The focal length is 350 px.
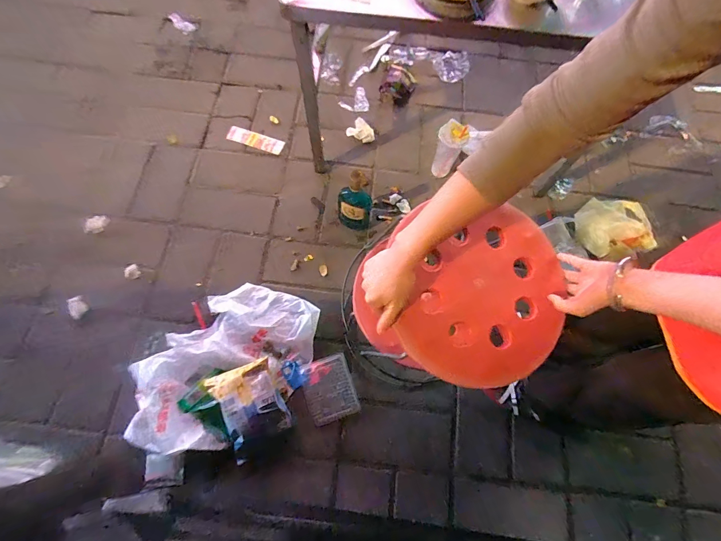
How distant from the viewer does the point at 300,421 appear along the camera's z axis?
76.4 cm

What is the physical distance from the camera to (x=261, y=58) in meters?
1.093

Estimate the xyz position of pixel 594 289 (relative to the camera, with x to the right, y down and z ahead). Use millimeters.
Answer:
(300, 25, 447)

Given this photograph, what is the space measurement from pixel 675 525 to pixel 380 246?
800 mm

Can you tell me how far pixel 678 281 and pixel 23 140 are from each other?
4.546 ft

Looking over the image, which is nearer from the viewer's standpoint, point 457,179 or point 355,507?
point 457,179

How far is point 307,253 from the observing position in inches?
36.21

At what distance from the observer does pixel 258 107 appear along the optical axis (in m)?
1.025

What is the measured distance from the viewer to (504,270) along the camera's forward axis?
0.519 meters

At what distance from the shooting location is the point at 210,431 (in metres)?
0.720

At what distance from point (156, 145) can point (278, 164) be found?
0.353m

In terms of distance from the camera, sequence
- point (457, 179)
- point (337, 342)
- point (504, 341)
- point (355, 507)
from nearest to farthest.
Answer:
1. point (457, 179)
2. point (504, 341)
3. point (355, 507)
4. point (337, 342)

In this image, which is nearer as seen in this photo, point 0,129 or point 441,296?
point 441,296

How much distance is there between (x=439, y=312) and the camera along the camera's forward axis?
495 mm

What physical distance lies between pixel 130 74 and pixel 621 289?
1312 mm

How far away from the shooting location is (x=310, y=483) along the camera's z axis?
727 millimetres

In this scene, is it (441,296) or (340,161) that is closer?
(441,296)

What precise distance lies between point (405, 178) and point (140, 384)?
819 millimetres

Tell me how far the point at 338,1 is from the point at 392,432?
835 millimetres

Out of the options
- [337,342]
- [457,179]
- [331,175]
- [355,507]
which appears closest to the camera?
[457,179]

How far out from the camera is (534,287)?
1.694 ft

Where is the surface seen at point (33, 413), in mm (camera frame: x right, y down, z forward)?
(-667, 292, 715)

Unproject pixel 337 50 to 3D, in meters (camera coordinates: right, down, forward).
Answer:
(-0.070, -0.675, 1.073)
